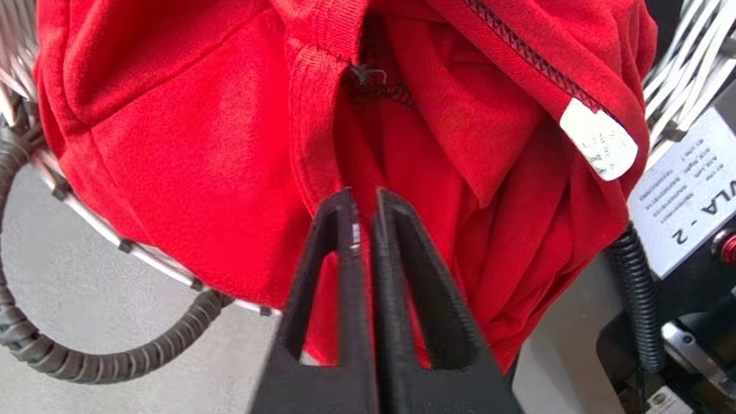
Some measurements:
Question: Which is closer to where the photo was taken from, the garment at x=183, y=114 or the spot at pixel x=633, y=229?
Answer: The garment at x=183, y=114 is closer.

Question: Tell me how far into the scene the spot at pixel x=199, y=150 sits, measured from the camera. Give it in cm. Round it.
Answer: About 16 cm.

Question: Give me the direct distance from the garment at x=183, y=114 to the spot at pixel x=228, y=160. Give it in cm. Round it.
Answer: About 2 cm, straight-line.

